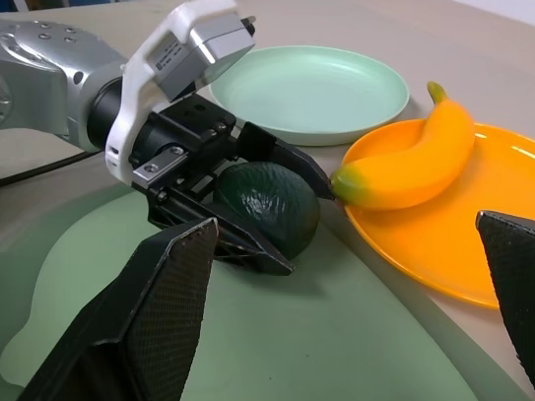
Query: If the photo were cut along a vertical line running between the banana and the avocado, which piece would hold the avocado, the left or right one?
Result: Left
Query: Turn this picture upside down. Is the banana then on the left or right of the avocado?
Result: Left
